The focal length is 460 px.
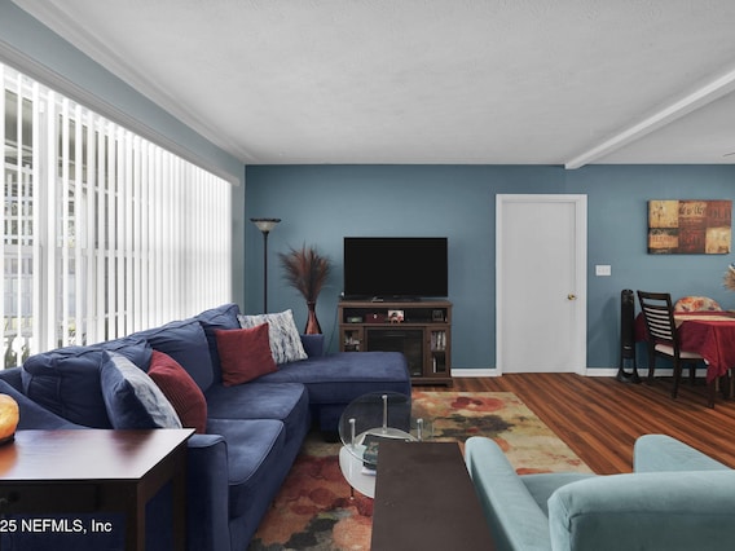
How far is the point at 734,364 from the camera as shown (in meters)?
3.94

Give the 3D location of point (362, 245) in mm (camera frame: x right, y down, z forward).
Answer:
(-47, -341, 5134)

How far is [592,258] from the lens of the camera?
5.20m

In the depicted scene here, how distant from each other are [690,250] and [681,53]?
344 centimetres

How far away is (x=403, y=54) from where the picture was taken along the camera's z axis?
8.32 feet

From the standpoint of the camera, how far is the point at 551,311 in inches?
209

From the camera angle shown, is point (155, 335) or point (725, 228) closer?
point (155, 335)

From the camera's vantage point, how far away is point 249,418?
8.25 feet

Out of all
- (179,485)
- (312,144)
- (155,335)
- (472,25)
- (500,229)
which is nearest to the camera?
(179,485)

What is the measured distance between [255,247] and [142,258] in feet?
7.11

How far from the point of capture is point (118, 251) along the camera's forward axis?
9.49 feet

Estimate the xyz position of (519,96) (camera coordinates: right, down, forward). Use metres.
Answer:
(1.06, -1.24, 3.14)

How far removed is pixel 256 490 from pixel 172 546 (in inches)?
14.2

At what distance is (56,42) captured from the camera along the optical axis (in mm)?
2265

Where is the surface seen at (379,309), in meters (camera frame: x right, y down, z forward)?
(0.14, 0.38, 4.99)

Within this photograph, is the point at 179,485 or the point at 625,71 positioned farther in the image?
the point at 625,71

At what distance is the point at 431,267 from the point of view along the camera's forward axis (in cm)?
510

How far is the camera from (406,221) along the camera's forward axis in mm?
5265

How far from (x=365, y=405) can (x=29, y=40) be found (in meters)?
2.35

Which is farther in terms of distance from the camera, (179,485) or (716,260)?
(716,260)

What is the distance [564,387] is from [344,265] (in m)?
2.68

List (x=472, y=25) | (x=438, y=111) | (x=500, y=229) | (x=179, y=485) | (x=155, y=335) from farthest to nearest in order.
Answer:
(x=500, y=229)
(x=438, y=111)
(x=155, y=335)
(x=472, y=25)
(x=179, y=485)

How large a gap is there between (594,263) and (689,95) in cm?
246
